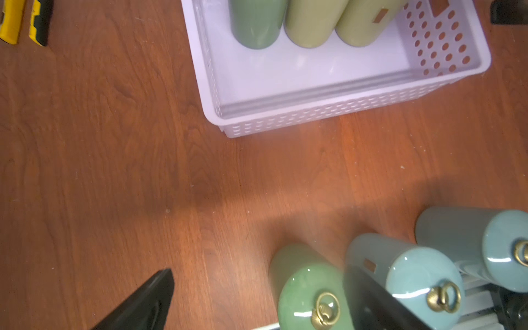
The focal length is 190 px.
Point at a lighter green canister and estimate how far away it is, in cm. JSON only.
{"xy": [312, 16], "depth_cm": 24.1}
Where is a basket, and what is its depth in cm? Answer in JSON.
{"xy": [283, 85], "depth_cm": 28.3}
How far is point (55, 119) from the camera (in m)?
0.255
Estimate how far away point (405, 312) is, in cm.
6.5
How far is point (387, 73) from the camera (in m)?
0.297
